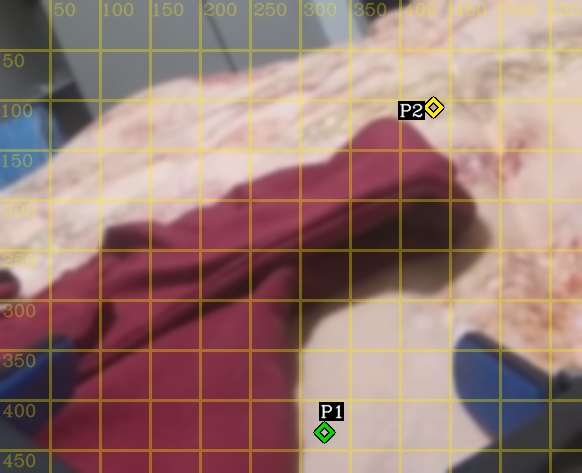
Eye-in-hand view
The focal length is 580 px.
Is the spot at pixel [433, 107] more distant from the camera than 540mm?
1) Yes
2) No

2

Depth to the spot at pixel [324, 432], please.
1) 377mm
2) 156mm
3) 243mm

2

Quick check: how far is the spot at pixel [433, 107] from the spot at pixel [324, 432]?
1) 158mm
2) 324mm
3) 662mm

2

